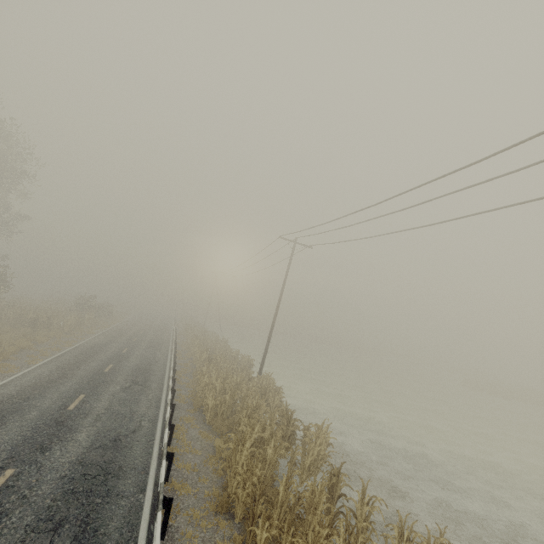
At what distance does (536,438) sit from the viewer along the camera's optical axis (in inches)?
1001

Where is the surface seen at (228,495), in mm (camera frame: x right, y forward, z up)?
(-1357, 8430, -6941)

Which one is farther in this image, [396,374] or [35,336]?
[396,374]

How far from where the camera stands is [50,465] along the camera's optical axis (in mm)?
7859

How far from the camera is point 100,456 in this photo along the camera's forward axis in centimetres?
877

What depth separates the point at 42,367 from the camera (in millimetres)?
15648

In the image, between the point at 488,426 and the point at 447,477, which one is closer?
the point at 447,477

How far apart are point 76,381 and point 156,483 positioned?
9.23 m

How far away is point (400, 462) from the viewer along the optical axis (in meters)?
13.9

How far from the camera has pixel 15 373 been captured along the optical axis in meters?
14.4

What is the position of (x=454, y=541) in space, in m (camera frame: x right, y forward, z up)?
(5.99, 8.94, -8.87)

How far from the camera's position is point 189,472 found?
9.27 meters

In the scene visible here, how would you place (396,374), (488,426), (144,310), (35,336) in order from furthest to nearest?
1. (144,310)
2. (396,374)
3. (488,426)
4. (35,336)

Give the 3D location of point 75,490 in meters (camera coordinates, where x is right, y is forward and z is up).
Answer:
(-5.19, 7.18, -5.75)

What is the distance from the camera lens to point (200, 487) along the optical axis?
862 cm

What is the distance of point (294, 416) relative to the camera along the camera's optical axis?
682 inches

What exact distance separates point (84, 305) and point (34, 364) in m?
21.4

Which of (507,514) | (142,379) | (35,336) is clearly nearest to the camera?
(507,514)

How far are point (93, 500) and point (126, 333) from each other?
27.0 metres

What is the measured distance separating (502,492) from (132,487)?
16564 mm
